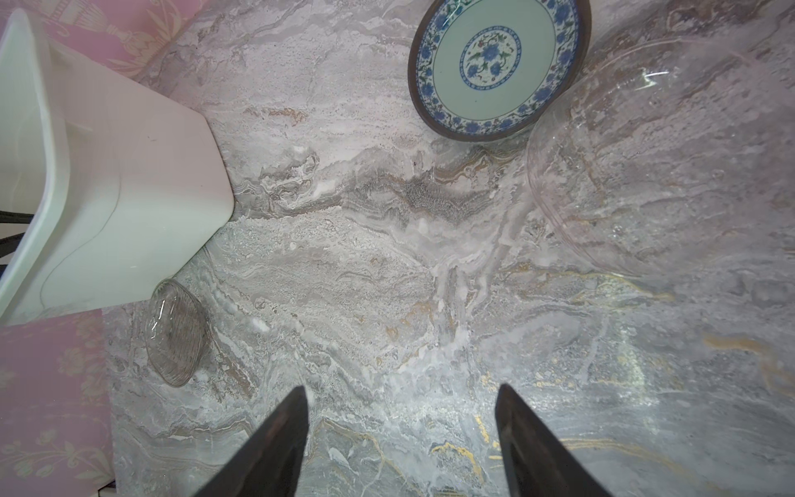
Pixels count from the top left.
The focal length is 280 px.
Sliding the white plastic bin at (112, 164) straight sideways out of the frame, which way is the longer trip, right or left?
Right
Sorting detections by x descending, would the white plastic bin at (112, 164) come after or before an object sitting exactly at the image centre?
After
